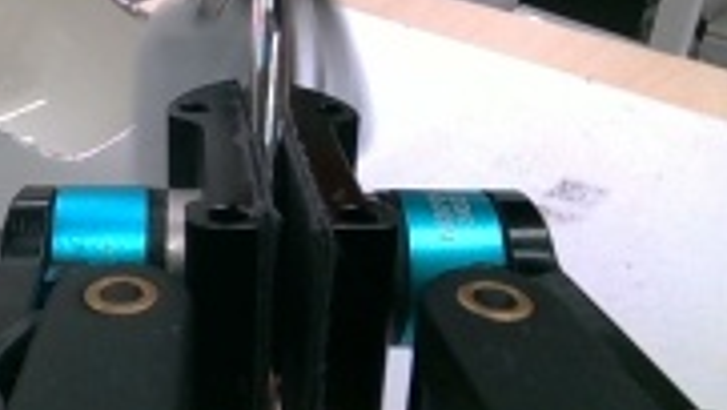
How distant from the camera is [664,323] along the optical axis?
1.304ft

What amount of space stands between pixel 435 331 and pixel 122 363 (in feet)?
0.082

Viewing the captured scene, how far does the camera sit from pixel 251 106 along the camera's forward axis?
11.2 cm

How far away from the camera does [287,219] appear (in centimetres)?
9.0

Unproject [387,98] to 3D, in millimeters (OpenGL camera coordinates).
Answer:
(13, 64, -537)

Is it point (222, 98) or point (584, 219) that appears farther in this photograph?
point (584, 219)

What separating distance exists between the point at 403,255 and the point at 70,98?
36.4 centimetres

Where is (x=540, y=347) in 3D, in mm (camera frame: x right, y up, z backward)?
(13, -11, -71)

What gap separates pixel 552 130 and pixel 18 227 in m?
0.466

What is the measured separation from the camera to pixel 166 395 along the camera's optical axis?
0.198 feet

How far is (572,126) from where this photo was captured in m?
0.531

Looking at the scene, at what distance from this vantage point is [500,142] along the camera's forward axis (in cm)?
50.8

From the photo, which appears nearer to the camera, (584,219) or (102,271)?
(102,271)

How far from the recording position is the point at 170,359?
64 millimetres

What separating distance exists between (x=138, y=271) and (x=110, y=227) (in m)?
0.011

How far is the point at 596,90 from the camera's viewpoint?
1.883 ft

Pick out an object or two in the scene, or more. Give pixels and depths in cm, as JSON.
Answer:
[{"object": "white egg-shaped bowl", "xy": [22, 90], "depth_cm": 40.5}]

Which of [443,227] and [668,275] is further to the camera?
[668,275]
